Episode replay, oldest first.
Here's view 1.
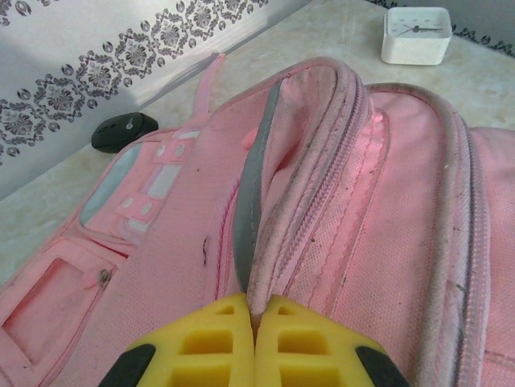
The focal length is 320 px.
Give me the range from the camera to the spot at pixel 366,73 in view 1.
About 467 mm
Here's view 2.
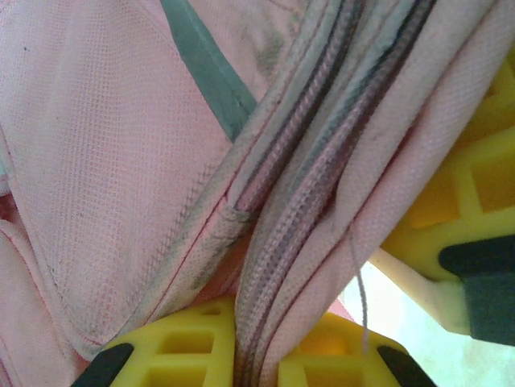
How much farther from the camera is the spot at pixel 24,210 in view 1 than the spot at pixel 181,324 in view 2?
344 mm
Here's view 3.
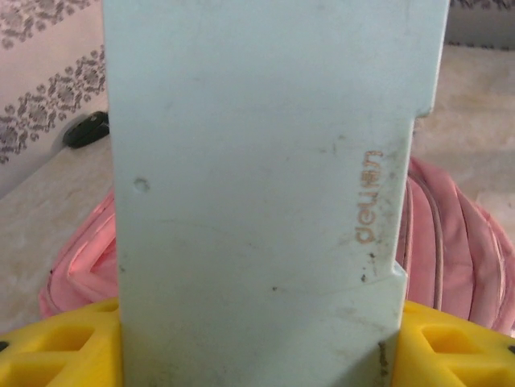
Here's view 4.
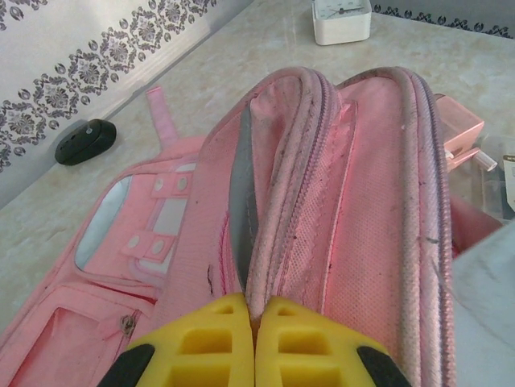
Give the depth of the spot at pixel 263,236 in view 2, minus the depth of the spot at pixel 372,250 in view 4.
-31 mm
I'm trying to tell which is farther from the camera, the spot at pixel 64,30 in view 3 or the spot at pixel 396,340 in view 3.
The spot at pixel 64,30 in view 3
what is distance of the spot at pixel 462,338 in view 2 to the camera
About 219 mm
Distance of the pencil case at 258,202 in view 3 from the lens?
About 63 mm
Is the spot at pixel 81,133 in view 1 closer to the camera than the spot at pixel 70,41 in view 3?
Yes
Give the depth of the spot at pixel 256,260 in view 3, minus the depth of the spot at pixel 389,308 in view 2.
-157 mm
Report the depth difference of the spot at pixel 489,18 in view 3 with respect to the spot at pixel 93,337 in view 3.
About 529 mm
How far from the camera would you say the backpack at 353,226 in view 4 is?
About 104 mm
